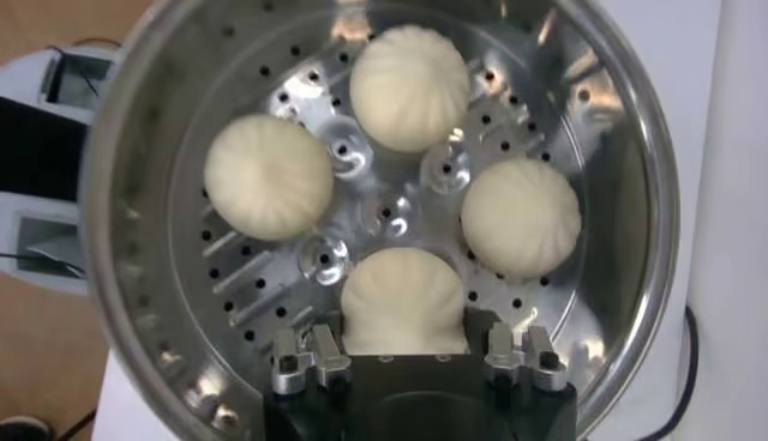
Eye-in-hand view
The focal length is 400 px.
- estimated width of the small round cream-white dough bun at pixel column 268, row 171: 7.4 cm
